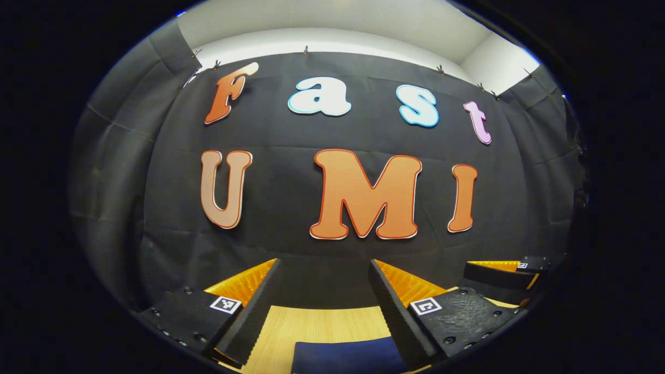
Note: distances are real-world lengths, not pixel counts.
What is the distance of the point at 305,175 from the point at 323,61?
57.9cm

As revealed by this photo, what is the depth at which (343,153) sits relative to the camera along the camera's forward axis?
0.550 m

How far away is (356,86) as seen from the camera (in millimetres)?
564

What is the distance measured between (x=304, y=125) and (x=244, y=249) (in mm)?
547

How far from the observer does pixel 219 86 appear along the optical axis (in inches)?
22.48

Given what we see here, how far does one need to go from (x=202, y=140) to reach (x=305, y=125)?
0.442 metres

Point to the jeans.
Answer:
(349,358)

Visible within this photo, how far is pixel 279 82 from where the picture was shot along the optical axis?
0.565m

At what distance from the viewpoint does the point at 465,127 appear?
57.7 centimetres

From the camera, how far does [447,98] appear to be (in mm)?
572

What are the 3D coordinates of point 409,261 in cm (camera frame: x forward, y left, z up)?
(55.5, -29.3, -31.9)

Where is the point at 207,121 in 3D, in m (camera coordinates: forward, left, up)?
(0.564, 0.538, 0.322)

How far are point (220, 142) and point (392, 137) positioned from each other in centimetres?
63.9

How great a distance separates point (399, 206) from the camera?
54.9 centimetres

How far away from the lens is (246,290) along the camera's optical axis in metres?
0.083
